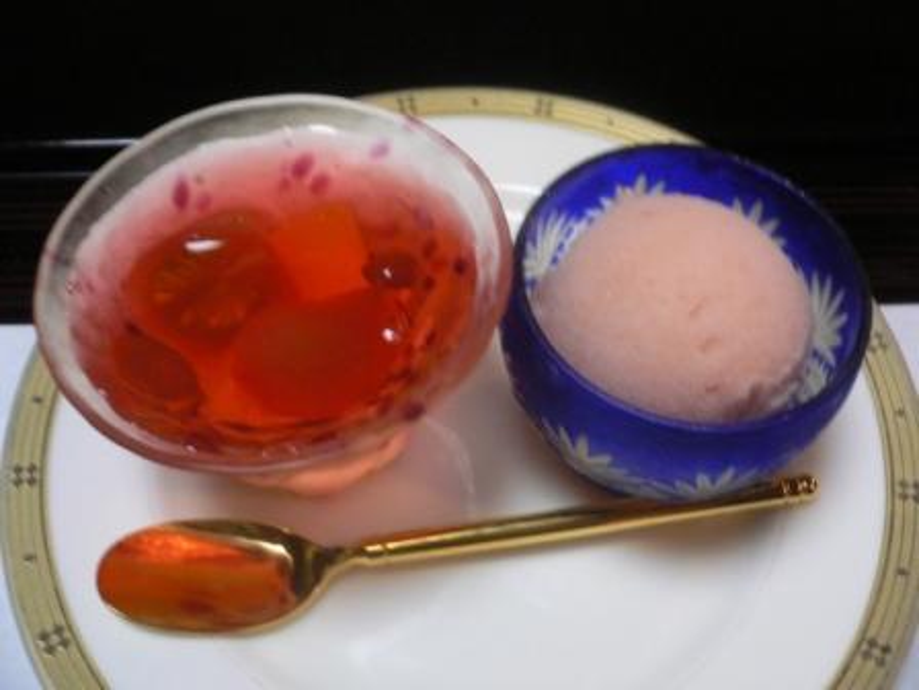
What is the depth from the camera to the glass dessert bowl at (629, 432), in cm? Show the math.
Edges: (501, 322), (871, 322)
Actual size across the view ≈ 8.7 cm
Apparent size = 871 - 501 = 370 px
Focal length ≈ 930 px
Depth = focal length · actual size / apparent size = 930 · 8.7 / 370 = 21.9 cm
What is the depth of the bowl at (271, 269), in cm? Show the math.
Edges: (34, 292), (506, 292)
Actual size across the view ≈ 10.8 cm
Apparent size = 506 - 34 = 472 px
Depth = focal length · actual size / apparent size = 930 · 10.8 / 472 = 21.3 cm
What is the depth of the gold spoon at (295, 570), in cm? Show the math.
Edges: (104, 552), (802, 502)
Actual size across the view ≈ 15.6 cm
Apparent size = √((802 - 104)² + (552 - 502)²) = 700 px
Depth = focal length · actual size / apparent size = 930 · 15.6 / 700 = 20.7 cm
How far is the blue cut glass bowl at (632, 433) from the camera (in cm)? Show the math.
Edges: (501, 320), (872, 320)
Actual size across the view ≈ 8.7 cm
Apparent size = 872 - 501 = 371 px
Depth = focal length · actual size / apparent size = 930 · 8.7 / 371 = 21.8 cm
